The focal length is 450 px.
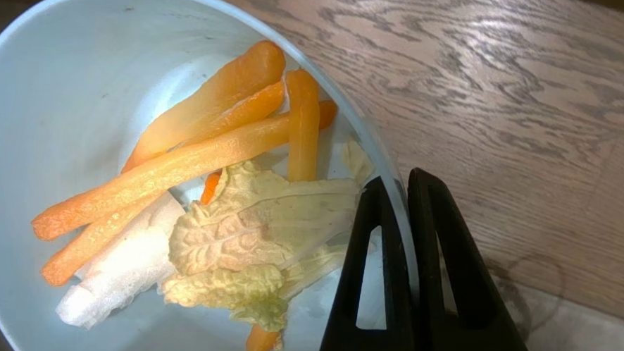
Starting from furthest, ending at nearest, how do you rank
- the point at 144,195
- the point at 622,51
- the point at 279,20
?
the point at 279,20 > the point at 622,51 > the point at 144,195

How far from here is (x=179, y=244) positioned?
133 mm

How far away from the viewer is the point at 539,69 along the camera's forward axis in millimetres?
634

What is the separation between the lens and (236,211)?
0.131 metres

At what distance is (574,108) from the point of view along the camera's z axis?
62.7 cm

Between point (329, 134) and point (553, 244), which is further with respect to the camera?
point (553, 244)

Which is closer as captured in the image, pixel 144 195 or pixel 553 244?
pixel 144 195

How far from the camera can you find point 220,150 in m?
0.128

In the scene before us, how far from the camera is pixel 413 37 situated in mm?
680

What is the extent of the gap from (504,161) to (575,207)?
0.129 meters

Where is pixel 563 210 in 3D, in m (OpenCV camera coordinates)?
(0.383, 0.052, 0.650)

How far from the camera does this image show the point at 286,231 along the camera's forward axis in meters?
0.130

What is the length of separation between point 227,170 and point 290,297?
42 millimetres

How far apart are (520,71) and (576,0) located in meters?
0.119

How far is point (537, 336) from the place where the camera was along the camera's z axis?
0.687 m

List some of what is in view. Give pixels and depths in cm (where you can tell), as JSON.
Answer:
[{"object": "dish", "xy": [55, 125]}, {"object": "scraps", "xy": [210, 209], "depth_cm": 13.3}]

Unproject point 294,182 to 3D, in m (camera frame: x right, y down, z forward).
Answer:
(-0.005, 0.002, 0.130)

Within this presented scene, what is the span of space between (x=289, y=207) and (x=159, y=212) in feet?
0.129
